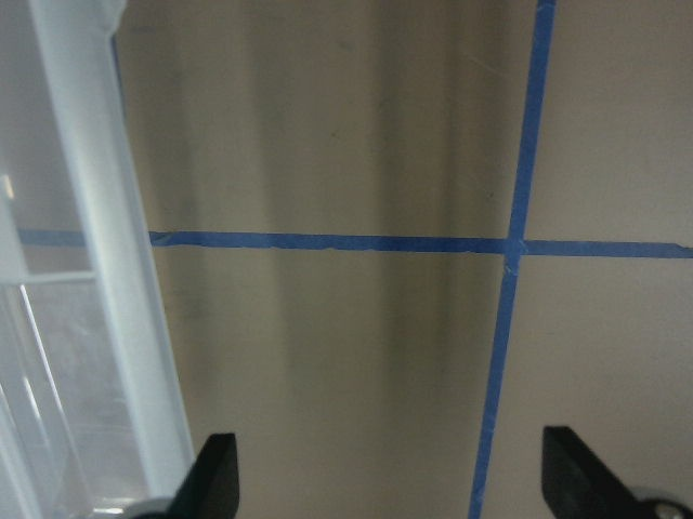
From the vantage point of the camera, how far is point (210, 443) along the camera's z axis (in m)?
0.137

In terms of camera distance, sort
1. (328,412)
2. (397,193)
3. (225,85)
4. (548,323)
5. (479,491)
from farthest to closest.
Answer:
1. (479,491)
2. (328,412)
3. (548,323)
4. (397,193)
5. (225,85)

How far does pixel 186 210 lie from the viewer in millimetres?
306

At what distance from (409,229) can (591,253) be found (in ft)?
0.378

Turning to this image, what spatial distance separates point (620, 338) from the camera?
0.336m

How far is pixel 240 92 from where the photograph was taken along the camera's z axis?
0.282 meters

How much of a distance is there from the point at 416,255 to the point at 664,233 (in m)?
0.153

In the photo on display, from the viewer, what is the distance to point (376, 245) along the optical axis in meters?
0.314

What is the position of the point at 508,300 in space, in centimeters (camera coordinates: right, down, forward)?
(10.3, 2.6, 32.6)

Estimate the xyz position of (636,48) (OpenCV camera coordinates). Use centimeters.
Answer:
(15.6, -11.5, 27.3)

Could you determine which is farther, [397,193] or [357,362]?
[357,362]

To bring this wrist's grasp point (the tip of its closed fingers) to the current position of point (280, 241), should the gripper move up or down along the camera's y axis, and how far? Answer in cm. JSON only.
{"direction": "up", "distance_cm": 6.9}

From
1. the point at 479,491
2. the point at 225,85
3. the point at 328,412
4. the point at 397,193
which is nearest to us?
the point at 225,85

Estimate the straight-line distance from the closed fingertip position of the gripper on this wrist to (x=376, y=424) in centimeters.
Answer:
21.1

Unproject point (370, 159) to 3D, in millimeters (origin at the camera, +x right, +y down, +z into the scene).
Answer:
(13, -59, 295)

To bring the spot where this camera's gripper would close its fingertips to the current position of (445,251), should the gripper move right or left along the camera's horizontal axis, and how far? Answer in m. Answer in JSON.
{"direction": "right", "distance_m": 0.049}

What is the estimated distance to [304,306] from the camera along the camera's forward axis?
32.9 centimetres

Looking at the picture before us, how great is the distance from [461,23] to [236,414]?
29.0 centimetres

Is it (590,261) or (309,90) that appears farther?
(590,261)

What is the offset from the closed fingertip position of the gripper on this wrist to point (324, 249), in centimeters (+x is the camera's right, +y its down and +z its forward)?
(-2.7, -6.4, 15.5)

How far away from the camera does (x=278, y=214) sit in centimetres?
30.7

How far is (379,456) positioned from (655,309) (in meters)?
0.215

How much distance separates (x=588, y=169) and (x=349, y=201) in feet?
0.466

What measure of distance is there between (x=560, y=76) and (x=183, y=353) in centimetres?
28.9

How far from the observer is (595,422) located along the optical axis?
36.0 centimetres

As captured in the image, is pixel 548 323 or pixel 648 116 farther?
pixel 548 323

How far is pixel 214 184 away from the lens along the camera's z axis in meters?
0.300
